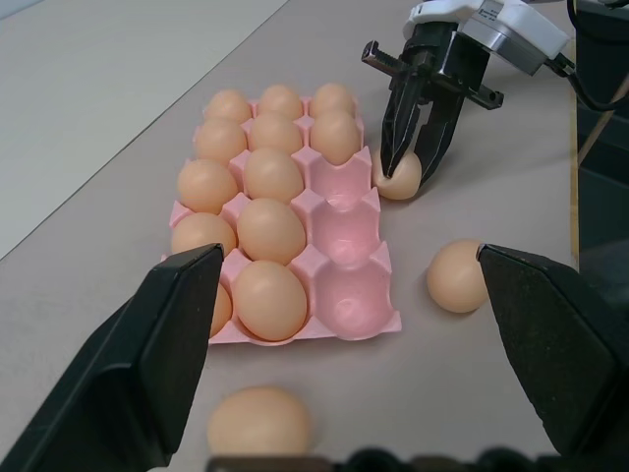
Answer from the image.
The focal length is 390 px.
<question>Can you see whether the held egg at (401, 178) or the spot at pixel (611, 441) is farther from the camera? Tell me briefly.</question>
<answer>Farther: the held egg at (401, 178)</answer>
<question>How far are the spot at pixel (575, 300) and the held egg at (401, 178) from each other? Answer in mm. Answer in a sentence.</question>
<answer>It's about 205 millimetres.</answer>
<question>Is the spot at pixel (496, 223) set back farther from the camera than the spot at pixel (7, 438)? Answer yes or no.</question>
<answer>yes</answer>
